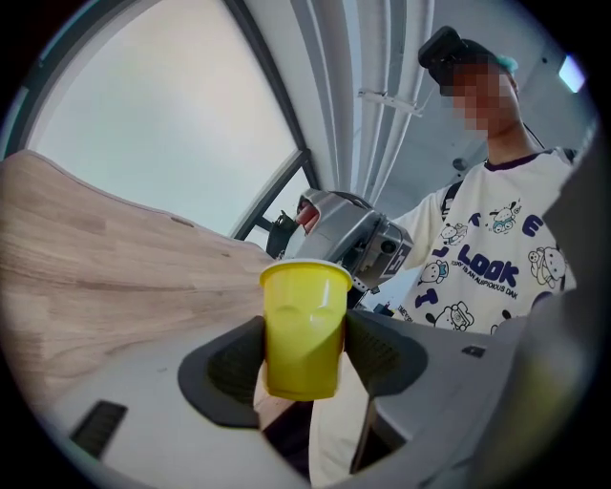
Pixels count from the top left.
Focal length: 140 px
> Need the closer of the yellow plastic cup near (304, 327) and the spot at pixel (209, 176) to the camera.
yellow plastic cup near (304, 327)
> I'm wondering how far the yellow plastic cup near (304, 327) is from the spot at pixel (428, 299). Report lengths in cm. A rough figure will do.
17
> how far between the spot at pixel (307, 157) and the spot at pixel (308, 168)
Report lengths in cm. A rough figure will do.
17
